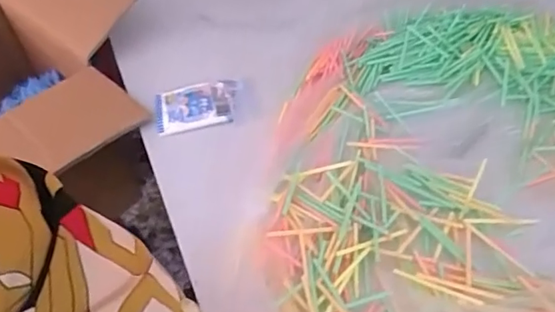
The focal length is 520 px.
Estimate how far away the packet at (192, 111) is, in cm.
55.2
